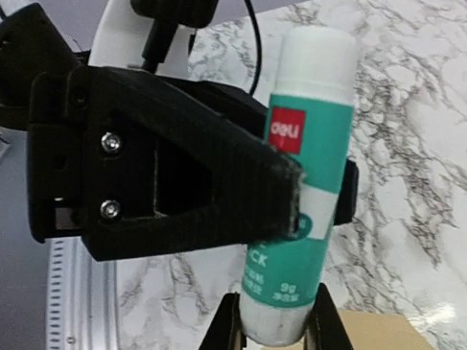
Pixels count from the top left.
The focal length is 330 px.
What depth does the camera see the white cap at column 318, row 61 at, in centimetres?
6.5 centimetres

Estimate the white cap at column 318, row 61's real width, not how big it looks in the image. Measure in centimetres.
1.6 centimetres

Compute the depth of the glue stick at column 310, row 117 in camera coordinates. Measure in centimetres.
6.5 centimetres

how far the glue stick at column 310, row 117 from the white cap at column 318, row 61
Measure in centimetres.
1.2 centimetres

